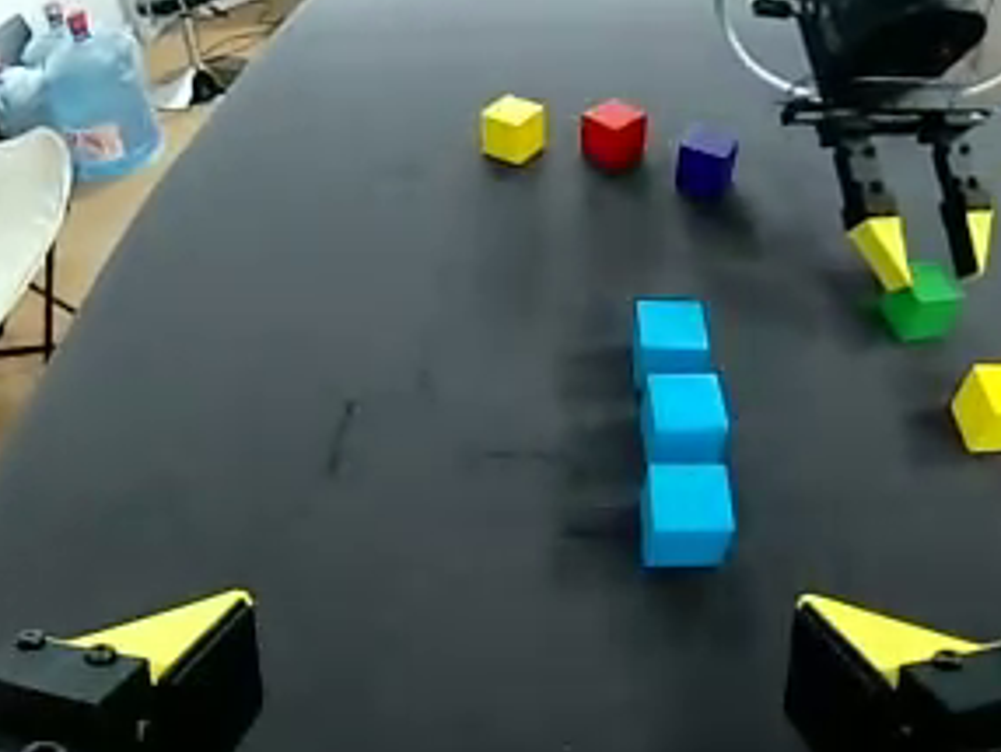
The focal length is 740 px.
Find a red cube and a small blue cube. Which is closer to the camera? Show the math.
Red cube: at (614, 131), depth ≈ 44.6 cm
Small blue cube: at (684, 498), depth ≈ 26.6 cm
Depths: 26.6 < 44.6
Answer: small blue cube
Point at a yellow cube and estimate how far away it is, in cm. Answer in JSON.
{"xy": [995, 407], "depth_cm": 28.6}
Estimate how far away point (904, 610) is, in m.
0.26
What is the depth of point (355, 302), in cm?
38.5
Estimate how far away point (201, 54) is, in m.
2.26
